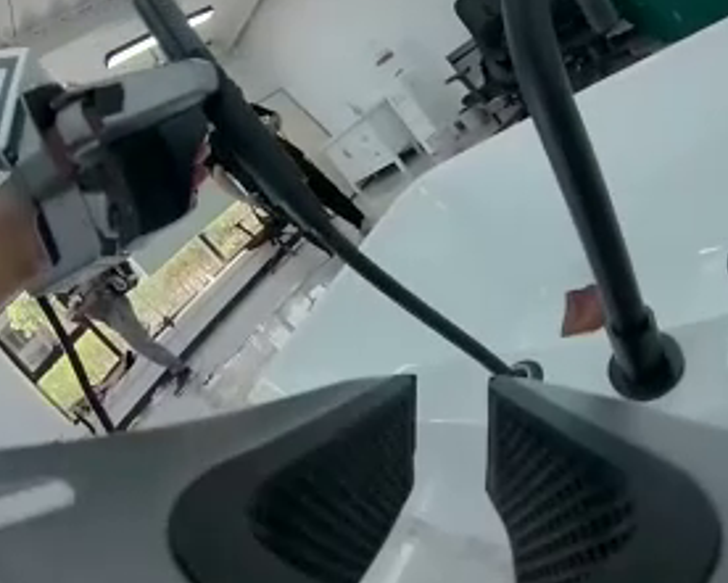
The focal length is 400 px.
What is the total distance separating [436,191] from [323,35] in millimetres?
3779

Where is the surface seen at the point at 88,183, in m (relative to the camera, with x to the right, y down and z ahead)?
(-0.177, -0.058, 0.231)

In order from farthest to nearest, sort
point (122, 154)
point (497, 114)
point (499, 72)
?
point (497, 114), point (499, 72), point (122, 154)

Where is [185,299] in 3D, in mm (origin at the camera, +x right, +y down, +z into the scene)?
(-2121, 151, 4817)

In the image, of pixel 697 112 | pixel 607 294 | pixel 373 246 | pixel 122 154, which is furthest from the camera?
pixel 373 246

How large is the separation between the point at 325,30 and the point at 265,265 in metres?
2.819

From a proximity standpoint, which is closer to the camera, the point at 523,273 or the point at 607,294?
the point at 607,294

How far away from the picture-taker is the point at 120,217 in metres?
0.255

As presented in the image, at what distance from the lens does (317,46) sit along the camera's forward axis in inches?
155.20

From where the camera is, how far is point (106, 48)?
311.3 cm

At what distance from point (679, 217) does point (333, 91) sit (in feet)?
14.495

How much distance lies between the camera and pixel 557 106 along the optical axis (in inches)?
5.75

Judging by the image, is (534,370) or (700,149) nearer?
(534,370)

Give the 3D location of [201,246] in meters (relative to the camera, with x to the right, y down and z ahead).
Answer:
(-1.992, -0.484, 4.879)

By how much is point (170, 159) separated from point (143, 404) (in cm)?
467.7

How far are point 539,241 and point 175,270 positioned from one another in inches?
184.25

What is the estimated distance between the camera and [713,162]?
0.547 metres

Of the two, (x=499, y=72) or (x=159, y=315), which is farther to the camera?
(x=159, y=315)

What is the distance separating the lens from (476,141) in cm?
302.1

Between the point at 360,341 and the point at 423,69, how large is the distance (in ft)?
11.524

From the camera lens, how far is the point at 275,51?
170.90 inches

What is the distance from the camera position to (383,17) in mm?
3253

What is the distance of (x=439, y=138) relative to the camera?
354.6cm
